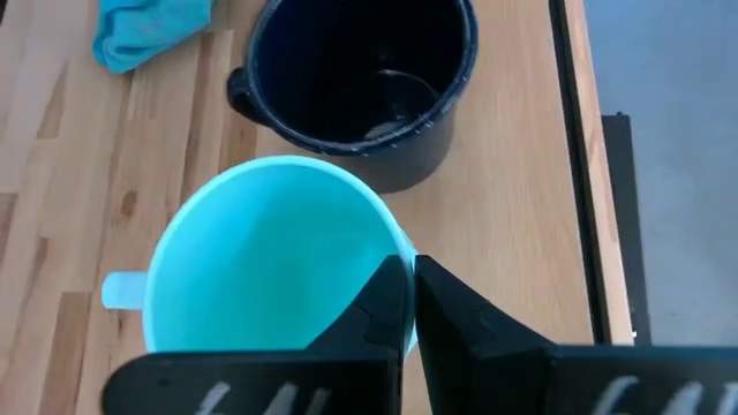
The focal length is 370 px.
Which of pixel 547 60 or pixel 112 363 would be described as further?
pixel 112 363

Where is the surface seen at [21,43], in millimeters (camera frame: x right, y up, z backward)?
(-490, 228, -514)

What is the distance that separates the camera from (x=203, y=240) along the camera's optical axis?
11.8cm

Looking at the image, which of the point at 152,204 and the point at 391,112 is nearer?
the point at 391,112

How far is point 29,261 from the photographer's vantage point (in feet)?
1.422

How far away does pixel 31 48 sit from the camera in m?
0.509

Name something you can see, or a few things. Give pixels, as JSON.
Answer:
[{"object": "handle", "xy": [119, 289]}]

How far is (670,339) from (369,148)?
124.1cm

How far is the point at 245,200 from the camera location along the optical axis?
12.0cm

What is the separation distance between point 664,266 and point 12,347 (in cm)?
137.8

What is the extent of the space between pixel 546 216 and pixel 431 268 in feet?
0.479

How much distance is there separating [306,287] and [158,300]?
60 mm

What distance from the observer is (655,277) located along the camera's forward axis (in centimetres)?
104.6

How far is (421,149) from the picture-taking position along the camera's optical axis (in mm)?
176

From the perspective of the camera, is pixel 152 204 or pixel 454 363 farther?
pixel 152 204

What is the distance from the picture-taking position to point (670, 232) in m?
1.065

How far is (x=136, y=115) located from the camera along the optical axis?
0.458 metres

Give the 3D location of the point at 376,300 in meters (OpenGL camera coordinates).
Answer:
(0.000, -0.019, -0.076)
